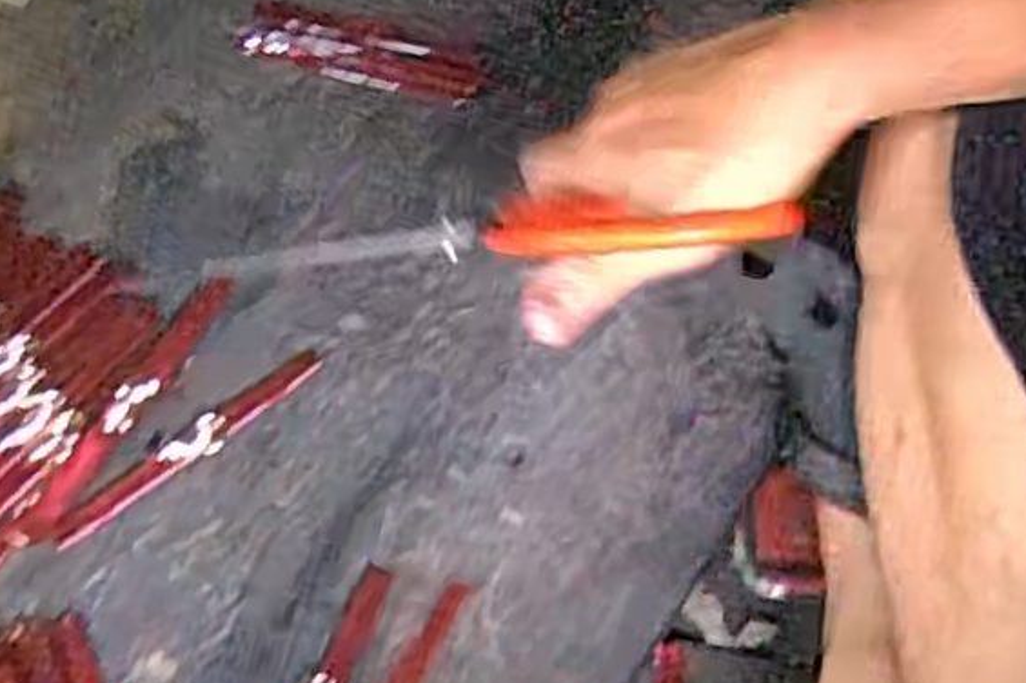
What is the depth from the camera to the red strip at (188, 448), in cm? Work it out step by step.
Edge pixels: (55, 532), (322, 358)
Real size across the line of sight ≈ 15.1 cm
Size in the image = √((322 − 55)² + (532 − 358)²) = 319 px
Focal length ≈ 1190 px
Depth = focal length × real size ÷ size in the image = 1190 × 15.1 ÷ 319 = 56.3 cm
